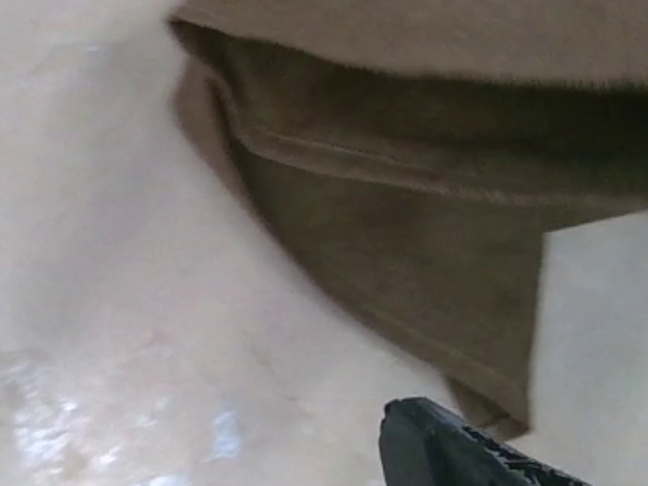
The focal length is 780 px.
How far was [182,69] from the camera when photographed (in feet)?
0.995

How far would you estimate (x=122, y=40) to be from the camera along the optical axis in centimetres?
30.0

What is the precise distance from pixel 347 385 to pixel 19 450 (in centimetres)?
13.4

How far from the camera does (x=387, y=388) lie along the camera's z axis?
31.9cm

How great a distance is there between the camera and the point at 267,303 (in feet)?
1.016

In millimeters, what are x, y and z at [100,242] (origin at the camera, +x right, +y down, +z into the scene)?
(-88, -1, 297)

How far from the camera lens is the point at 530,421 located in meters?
0.321

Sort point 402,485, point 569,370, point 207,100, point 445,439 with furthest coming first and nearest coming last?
point 569,370, point 207,100, point 402,485, point 445,439

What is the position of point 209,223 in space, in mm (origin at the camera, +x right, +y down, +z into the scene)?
(-46, -7, 306)

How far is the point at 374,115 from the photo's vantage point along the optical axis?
0.887ft

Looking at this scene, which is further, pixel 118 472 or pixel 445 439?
pixel 118 472

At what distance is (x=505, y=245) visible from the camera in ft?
1.049

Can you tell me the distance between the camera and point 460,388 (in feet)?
1.054

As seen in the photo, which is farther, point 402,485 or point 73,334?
point 73,334

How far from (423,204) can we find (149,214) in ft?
0.349

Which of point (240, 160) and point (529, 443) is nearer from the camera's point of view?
point (240, 160)

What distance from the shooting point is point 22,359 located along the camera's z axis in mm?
290

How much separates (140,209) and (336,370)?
0.101m

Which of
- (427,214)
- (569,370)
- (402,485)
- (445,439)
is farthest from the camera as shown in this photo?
(569,370)

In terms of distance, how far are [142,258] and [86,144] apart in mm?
50

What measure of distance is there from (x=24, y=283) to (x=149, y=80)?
0.306 ft

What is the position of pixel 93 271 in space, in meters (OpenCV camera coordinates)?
(-0.091, 0.011, 0.296)

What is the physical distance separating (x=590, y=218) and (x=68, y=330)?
0.702ft
